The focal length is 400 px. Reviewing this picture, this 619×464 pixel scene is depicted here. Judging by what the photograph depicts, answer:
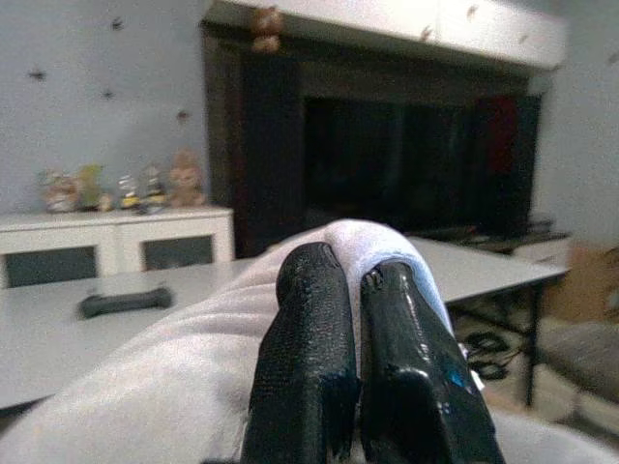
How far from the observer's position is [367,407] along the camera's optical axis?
0.204 ft

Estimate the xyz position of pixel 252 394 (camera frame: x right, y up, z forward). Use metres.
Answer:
(-0.010, -0.026, 0.063)

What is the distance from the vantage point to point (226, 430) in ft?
0.263

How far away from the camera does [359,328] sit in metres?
0.073

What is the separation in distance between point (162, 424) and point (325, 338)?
0.046 m

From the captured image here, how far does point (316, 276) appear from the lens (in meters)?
0.076

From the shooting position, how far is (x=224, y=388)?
0.089 metres

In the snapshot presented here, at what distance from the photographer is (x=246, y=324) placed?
0.363 feet

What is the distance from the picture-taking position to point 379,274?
3.06 inches

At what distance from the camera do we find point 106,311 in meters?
0.895

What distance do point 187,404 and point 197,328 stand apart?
0.031 m

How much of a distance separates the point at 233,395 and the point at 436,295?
5.2cm

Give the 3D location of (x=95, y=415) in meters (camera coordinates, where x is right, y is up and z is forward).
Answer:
(-0.049, -0.041, 0.088)

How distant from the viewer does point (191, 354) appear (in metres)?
0.099

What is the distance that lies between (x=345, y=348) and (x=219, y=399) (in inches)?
1.53

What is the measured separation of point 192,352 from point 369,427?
0.177 feet

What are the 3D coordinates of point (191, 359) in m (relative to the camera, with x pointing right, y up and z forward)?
(-0.030, -0.031, 0.097)
